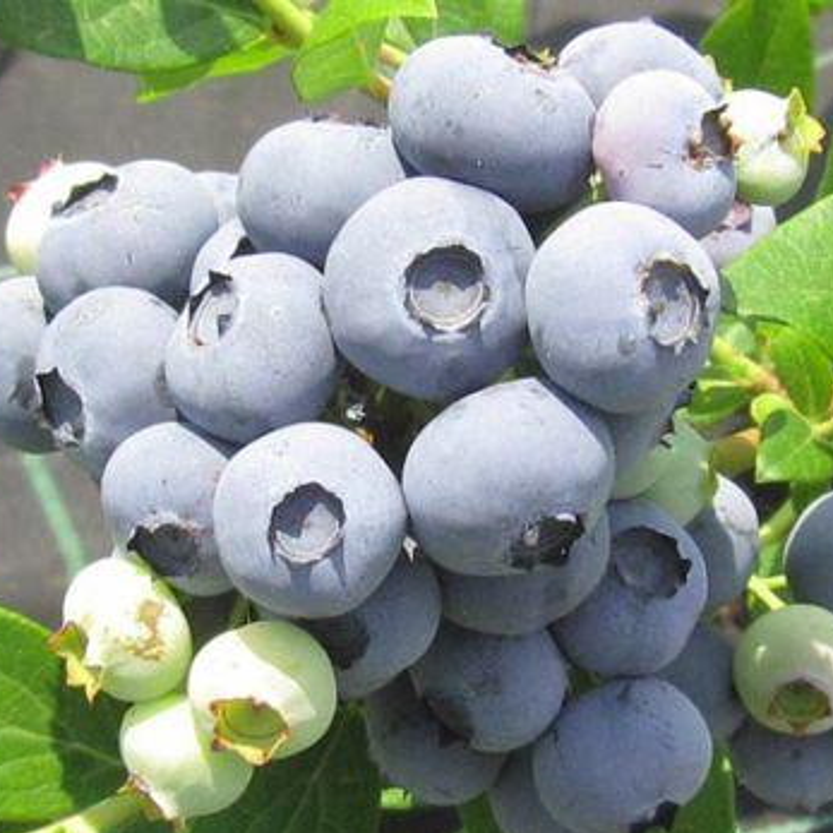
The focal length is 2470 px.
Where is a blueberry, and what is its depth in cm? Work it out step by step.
Position in the image: (430, 289)
Endpoints: (416, 397), (445, 181)
Span in pixels = sqrt((445 - 416)**2 + (397 - 181)**2) = 218 px
Physical span ~ 1.7 cm
Distance = focal length * physical span / span in pixels = 2470 * 1.7 / 218 = 19.3 cm
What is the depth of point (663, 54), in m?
0.211
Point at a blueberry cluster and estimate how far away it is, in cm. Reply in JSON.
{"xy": [430, 440], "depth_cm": 19.5}
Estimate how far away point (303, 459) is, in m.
0.192
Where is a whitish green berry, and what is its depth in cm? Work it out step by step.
Position in the image: (265, 690)
Endpoints: (190, 673), (334, 706)
Span in pixels = sqrt((334 - 190)**2 + (706 - 673)**2) = 148 px
Physical span ~ 1.2 cm
Distance = focal length * physical span / span in pixels = 2470 * 1.2 / 148 = 20.0 cm
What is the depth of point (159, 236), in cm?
21.8
